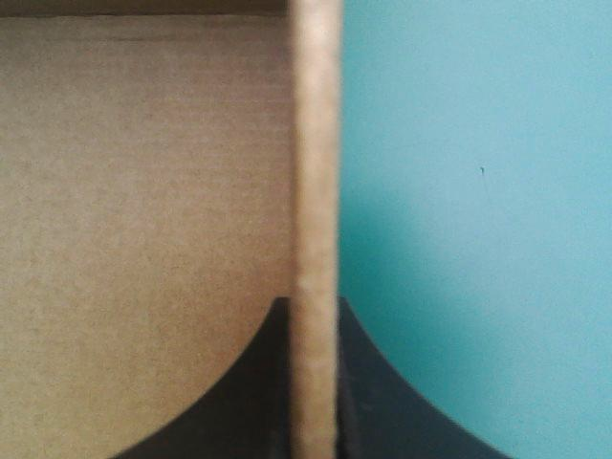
Prompt: what is distance of the spot at pixel x=277, y=261 to the camera
[1] 15.8 cm
[2] 55.4 cm
[3] 29.6 cm
Response: 1

Prompt: Please give distance of the spot at pixel x=202, y=131 from the spot at pixel x=187, y=377.
[1] 8.6 cm
[2] 17.8 cm
[3] 2.0 cm
[4] 4.1 cm
Response: 1

Prompt: What's the camera's distance to the spot at pixel x=202, y=131?
[1] 15.4 cm
[2] 31.0 cm
Response: 1

Prompt: Distance of the spot at pixel x=187, y=377 from the lens?
[1] 16.7 cm
[2] 5.8 cm
[3] 9.9 cm
[4] 28.3 cm
Response: 1

